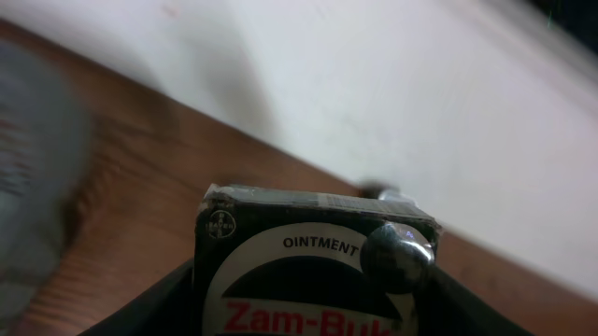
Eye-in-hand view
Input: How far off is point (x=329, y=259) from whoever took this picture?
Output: 0.073 m.
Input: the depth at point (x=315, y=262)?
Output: 0.073 m.
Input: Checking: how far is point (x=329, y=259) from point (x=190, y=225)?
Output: 0.415 m.
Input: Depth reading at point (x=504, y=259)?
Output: 0.734 m.
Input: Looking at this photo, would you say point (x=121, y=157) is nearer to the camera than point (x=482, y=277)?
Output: Yes.
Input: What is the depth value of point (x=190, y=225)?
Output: 0.446 m.
